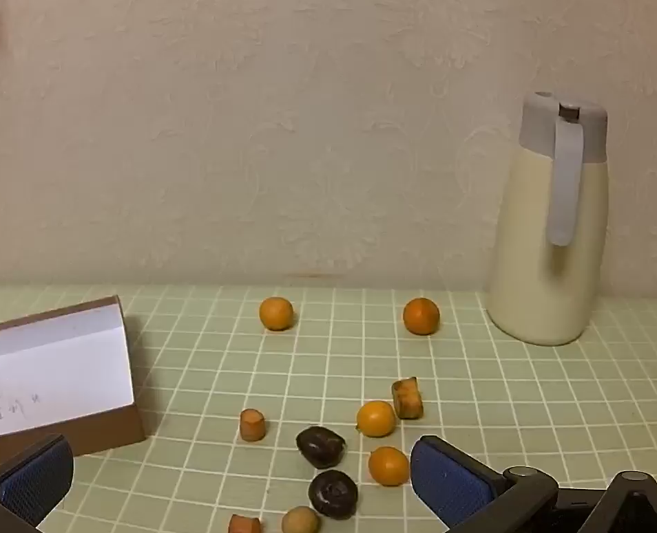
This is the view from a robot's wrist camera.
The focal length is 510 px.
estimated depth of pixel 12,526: 0.060 m
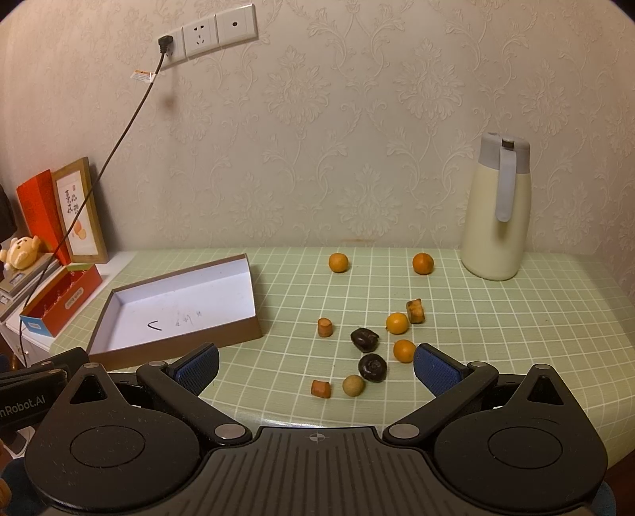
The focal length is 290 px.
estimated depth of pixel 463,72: 0.427 m
